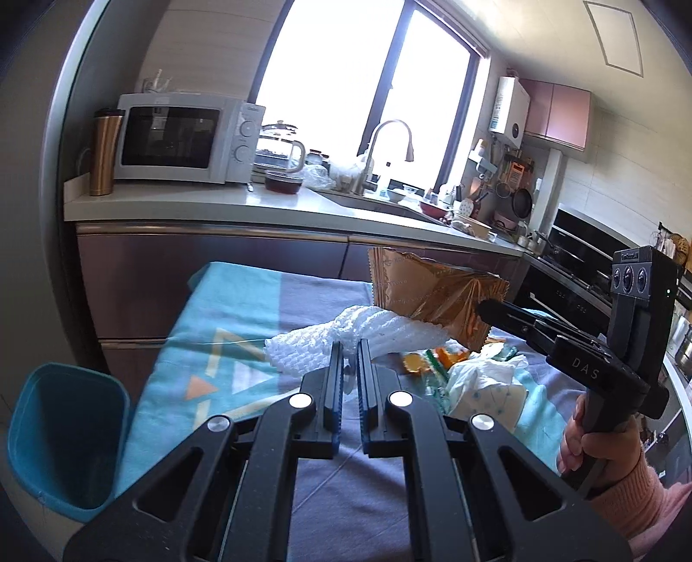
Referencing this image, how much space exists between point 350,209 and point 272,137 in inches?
17.84

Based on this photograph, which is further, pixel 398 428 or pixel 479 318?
pixel 479 318

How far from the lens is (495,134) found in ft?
5.12

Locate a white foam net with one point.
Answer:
(346, 334)

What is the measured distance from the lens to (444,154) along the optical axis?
5.559 feet

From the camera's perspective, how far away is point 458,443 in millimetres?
64

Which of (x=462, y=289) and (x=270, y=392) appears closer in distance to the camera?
(x=462, y=289)

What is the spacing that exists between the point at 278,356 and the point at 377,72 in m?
1.58

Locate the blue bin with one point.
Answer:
(60, 436)

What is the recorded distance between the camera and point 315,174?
1.06 m

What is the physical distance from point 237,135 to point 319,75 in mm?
764

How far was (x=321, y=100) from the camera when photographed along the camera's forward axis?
111.9 centimetres

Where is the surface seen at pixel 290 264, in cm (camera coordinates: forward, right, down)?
(68.7, -15.1, -4.0)

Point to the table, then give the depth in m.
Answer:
[242, 298], 0.375 m

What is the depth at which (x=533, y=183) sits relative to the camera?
176.0cm

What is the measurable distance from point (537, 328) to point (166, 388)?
31.7 cm

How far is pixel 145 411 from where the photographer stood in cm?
16.5

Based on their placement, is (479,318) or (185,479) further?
(479,318)

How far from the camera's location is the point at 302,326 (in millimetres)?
360

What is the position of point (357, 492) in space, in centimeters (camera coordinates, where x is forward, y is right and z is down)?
(16.9, 0.8, 17.6)
